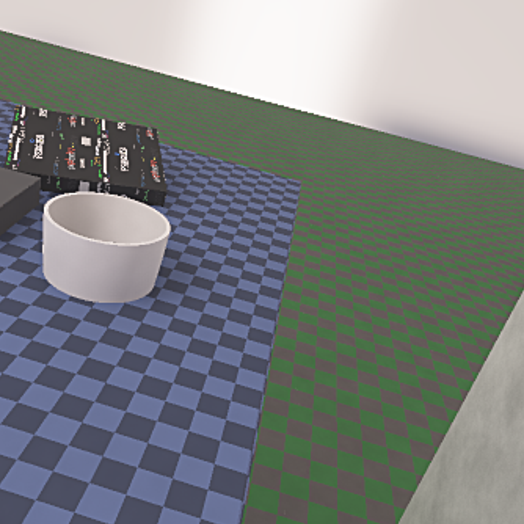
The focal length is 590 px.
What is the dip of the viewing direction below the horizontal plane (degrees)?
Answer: 24°
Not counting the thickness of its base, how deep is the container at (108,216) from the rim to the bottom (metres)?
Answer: 0.03 m
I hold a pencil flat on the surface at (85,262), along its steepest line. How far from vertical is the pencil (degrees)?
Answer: 4°
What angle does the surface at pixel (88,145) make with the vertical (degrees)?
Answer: 77°
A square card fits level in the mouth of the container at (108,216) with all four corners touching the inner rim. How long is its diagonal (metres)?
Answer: 0.07 m
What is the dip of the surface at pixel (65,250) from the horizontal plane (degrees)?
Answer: 86°
